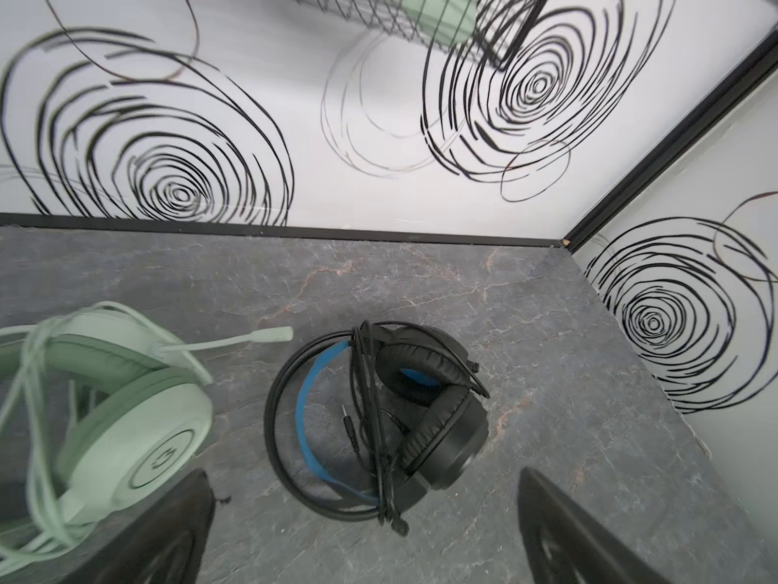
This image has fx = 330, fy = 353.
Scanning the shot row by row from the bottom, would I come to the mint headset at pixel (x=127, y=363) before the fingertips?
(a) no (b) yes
(a) no
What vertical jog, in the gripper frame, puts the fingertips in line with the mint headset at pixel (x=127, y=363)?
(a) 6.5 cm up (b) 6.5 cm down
(b) 6.5 cm down
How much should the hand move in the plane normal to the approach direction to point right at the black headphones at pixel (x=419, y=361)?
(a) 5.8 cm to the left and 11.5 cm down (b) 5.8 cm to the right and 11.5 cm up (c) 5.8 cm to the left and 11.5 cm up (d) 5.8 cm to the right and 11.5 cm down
(d) 5.8 cm to the right and 11.5 cm down
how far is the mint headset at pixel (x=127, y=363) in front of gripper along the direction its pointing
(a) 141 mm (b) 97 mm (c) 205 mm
(a) 141 mm
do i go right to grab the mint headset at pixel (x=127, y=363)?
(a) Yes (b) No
(b) No
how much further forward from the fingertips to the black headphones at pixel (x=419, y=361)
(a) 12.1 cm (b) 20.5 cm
(b) 20.5 cm
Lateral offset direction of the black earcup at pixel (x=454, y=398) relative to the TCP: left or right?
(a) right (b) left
(a) right
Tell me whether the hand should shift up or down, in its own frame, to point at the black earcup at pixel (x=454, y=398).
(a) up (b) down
(b) down
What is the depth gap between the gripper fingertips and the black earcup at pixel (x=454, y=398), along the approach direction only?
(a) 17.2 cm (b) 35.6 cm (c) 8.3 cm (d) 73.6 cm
(a) 17.2 cm
